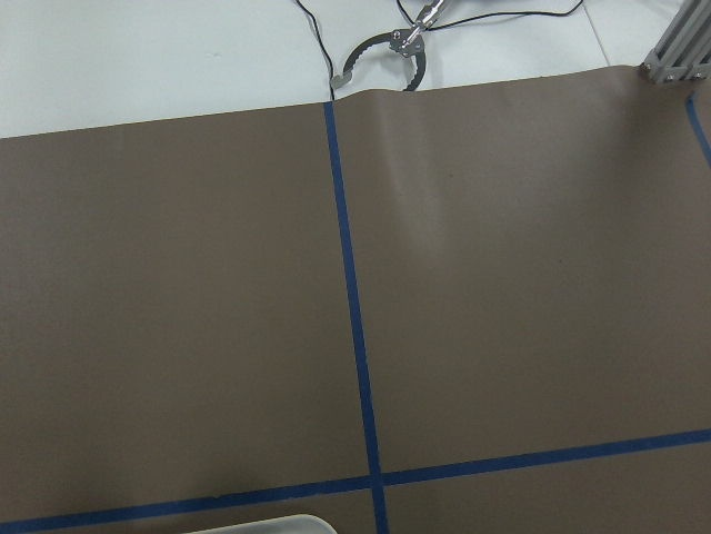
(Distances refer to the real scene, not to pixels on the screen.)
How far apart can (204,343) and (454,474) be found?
0.821ft

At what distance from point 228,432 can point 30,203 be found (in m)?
0.326

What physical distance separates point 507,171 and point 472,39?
1.045 ft

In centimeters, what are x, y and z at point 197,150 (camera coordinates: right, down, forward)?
(-17.3, -13.0, 56.2)

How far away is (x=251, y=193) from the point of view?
541 millimetres

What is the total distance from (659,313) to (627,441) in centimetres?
12.6

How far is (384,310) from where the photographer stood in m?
0.489

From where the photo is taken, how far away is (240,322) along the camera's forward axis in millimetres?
487

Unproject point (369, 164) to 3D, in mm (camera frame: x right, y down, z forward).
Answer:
(14, -113, 552)

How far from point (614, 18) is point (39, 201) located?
81.3 centimetres

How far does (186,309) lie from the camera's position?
493 mm

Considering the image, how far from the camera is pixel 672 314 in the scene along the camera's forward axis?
483mm

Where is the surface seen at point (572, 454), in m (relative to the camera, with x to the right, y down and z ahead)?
(0.184, 0.156, 0.438)

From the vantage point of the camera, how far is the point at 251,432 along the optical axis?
0.449 metres

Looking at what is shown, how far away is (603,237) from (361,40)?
1.502 feet

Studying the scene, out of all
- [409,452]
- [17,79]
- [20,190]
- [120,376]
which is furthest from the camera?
[17,79]

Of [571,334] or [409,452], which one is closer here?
[409,452]

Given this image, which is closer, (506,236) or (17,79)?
(506,236)

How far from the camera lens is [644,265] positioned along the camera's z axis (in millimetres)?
502

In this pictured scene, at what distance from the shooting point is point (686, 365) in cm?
46.4

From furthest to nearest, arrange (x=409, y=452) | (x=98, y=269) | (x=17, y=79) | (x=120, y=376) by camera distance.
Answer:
1. (x=17, y=79)
2. (x=98, y=269)
3. (x=120, y=376)
4. (x=409, y=452)

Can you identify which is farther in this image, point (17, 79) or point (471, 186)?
point (17, 79)

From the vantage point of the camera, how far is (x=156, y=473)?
0.437 m
